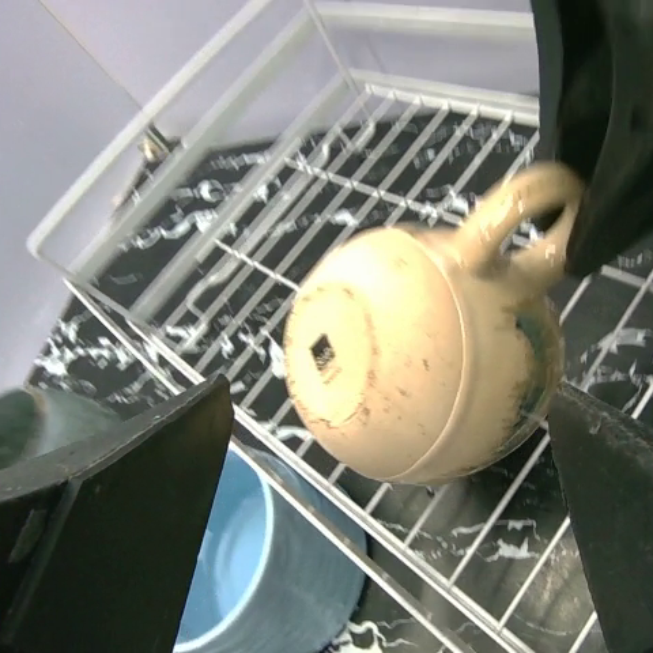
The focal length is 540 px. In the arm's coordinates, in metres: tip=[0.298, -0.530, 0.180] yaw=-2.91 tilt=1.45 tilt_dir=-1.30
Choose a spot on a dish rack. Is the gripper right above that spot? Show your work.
Dish rack: pixel (270, 271)
Where the gripper would land: (419, 432)
Error right in the image ~ -0.166 m
Error up in the image ~ 0.208 m
Image right, in the arm's axes = (cos(yaw), sin(yaw)) = (cos(-2.91), sin(-2.91)) = (-0.973, -0.230)
Image up, in the arm's axes = (-sin(yaw), cos(yaw)) = (0.230, -0.973)
Move = error right * image right + error up * image up = -0.166 * (-0.973, -0.230) + 0.208 * (0.230, -0.973) = (0.209, -0.164) m
New position = tip + move = (0.298, -0.530) + (0.209, -0.164) = (0.507, -0.694) m
Length of the move = sqrt(0.209**2 + (-0.164)**2) = 0.266 m
Lined up (within 0.02 m)? 0.266 >= 0.02, so no
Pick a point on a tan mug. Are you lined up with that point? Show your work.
Tan mug: pixel (423, 346)
Where the gripper would land: (419, 432)
Error right in the image ~ 0.008 m
Error up in the image ~ 0.021 m
Image right, in the arm's axes = (cos(yaw), sin(yaw)) = (cos(-2.91), sin(-2.91)) = (-0.973, -0.230)
Image up, in the arm's axes = (-sin(yaw), cos(yaw)) = (0.230, -0.973)
Move = error right * image right + error up * image up = 0.008 * (-0.973, -0.230) + 0.021 * (0.230, -0.973) = (-0.003, -0.022) m
New position = tip + move = (0.298, -0.530) + (-0.003, -0.022) = (0.295, -0.552) m
Length of the move = sqrt((-0.003)**2 + (-0.022)**2) = 0.022 m
Lined up (within 0.02 m)? 0.022 >= 0.02, so no
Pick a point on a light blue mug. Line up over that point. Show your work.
Light blue mug: pixel (275, 588)
Where the gripper would land: (419, 432)
Error right in the image ~ -0.084 m
Error up in the image ~ -0.036 m
Image right, in the arm's axes = (cos(yaw), sin(yaw)) = (cos(-2.91), sin(-2.91)) = (-0.973, -0.230)
Image up, in the arm's axes = (-sin(yaw), cos(yaw)) = (0.230, -0.973)
Move = error right * image right + error up * image up = -0.084 * (-0.973, -0.230) + (-0.036) * (0.230, -0.973) = (0.073, 0.054) m
New position = tip + move = (0.298, -0.530) + (0.073, 0.054) = (0.371, -0.476) m
Length of the move = sqrt(0.073**2 + 0.054**2) = 0.091 m
Lined up before the move (within 0.02 m)? 0.091 >= 0.02, so no
